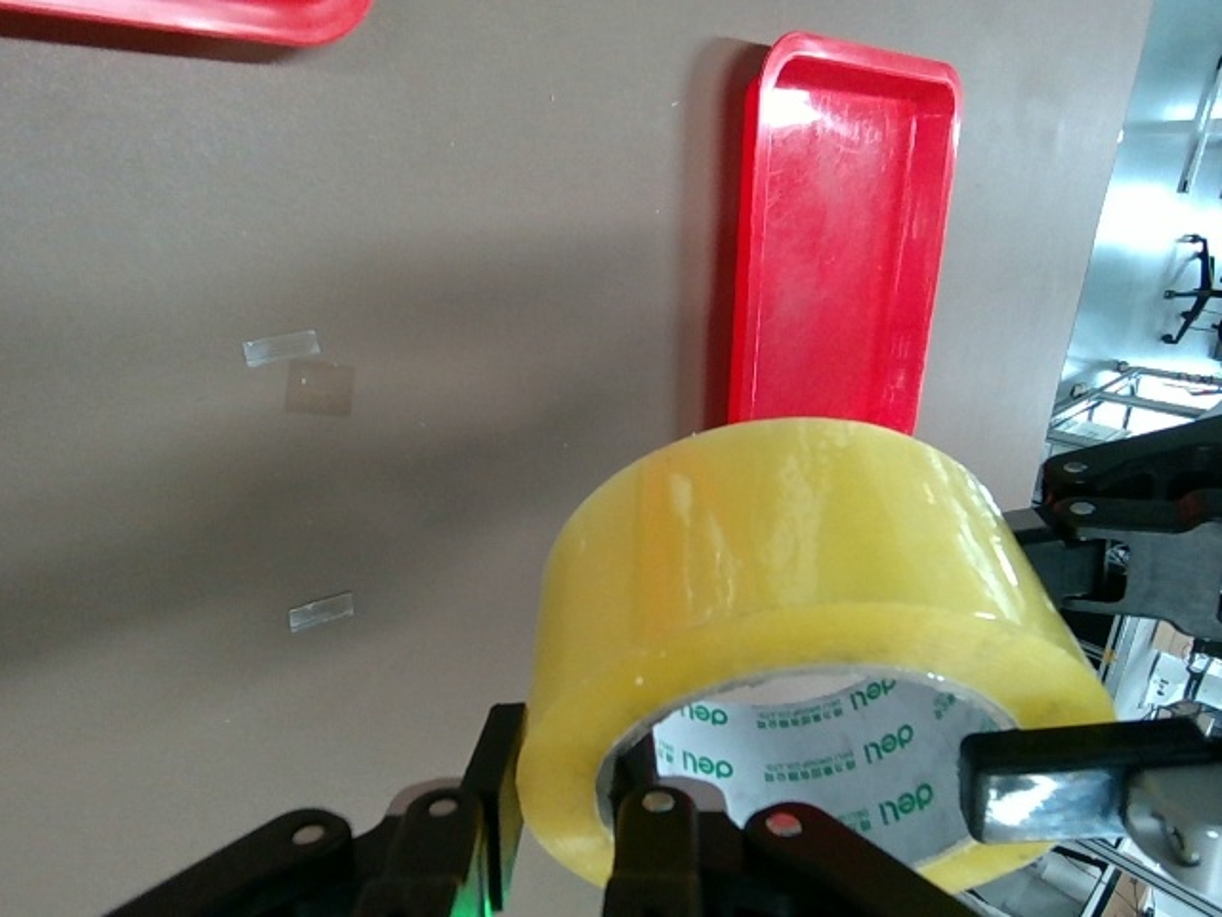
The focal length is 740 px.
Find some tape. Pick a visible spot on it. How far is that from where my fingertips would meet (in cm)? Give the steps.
Where the fingertips would meet: pixel (570, 746), depth ≈ 16.4 cm
Tape: pixel (804, 600), depth ≈ 10.7 cm
Ahead = object depth − fingertip depth = 10.7 − 16.4 = -5.7 cm
Right of the fingertips ≈ 3.8 cm
Down from the fingertips ≈ -4.3 cm
Straight-line distance = √(ahead² + right² + down²) = √((-5.7)² + 3.8² + (-4.3)²) = 8.1 cm
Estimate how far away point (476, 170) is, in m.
0.353
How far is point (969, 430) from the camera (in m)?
0.869
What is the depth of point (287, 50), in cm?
28.5
